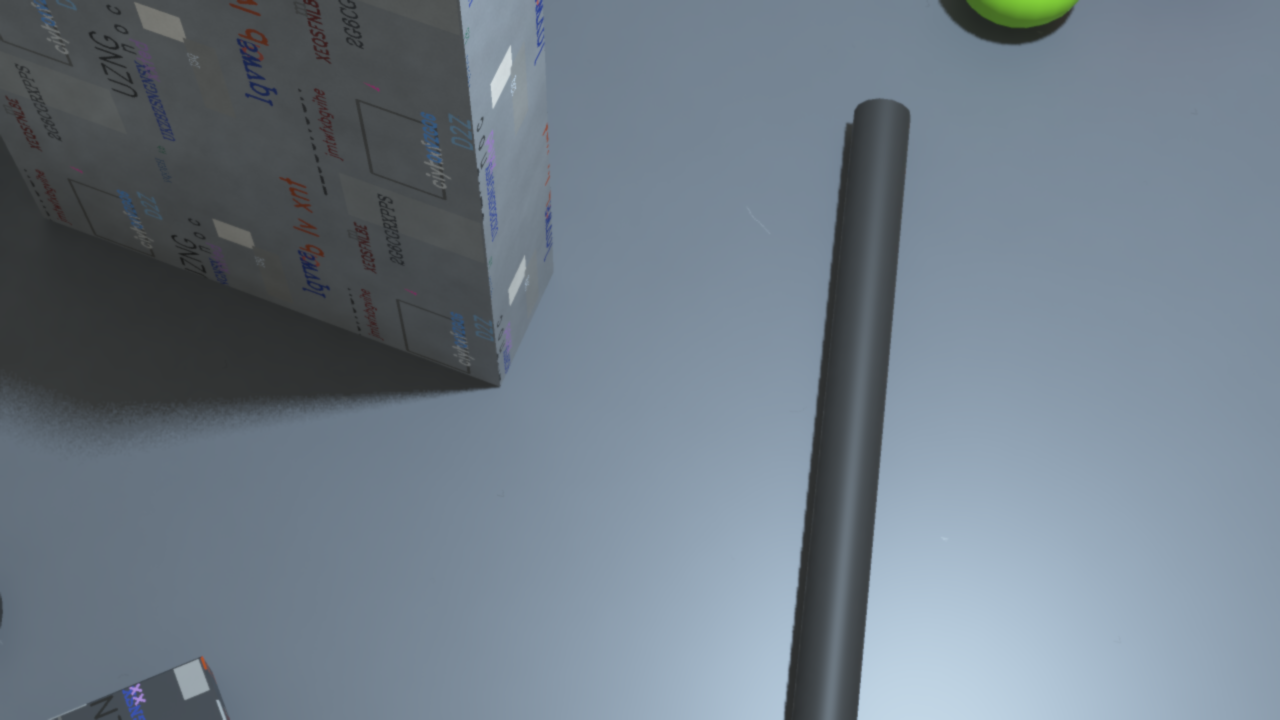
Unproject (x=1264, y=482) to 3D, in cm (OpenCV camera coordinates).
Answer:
(25.7, 5.1, 81.2)

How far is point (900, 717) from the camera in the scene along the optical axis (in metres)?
0.767

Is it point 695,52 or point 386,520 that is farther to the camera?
point 695,52

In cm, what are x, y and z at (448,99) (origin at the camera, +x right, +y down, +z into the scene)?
(-6.1, -8.3, 62.6)

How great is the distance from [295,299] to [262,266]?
2.4 cm

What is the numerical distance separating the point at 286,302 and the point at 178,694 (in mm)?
176

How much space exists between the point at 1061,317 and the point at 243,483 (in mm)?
351

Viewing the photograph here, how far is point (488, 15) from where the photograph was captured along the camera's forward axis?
0.608 metres

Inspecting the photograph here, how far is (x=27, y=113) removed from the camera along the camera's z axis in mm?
761

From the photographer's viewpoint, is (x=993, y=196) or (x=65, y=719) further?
(x=993, y=196)

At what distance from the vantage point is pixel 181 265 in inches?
33.02

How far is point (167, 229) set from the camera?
81.0cm

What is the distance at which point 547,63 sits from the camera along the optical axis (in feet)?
2.922

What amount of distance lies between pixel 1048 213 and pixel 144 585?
41.4 cm

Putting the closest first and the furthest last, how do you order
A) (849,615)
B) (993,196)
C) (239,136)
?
(239,136)
(849,615)
(993,196)

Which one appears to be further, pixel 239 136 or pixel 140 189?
pixel 140 189

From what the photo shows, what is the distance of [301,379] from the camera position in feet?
2.697

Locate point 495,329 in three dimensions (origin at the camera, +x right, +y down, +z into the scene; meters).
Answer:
(-0.057, -0.012, 0.774)

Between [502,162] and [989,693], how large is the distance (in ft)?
0.933

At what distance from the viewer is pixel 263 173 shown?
727mm

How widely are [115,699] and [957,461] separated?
34.7 centimetres

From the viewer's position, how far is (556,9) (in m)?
0.903

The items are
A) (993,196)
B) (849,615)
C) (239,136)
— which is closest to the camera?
(239,136)
